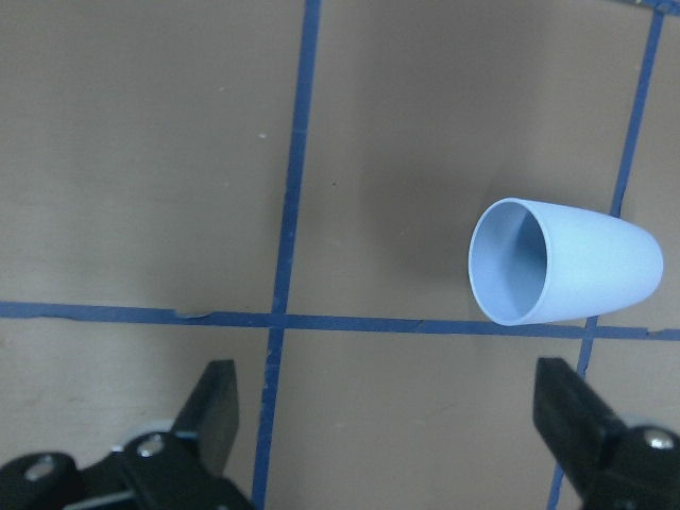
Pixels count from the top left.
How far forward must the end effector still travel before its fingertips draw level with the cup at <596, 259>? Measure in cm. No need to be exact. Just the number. 14
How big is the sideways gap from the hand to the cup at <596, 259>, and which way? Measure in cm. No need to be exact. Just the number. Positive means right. 13
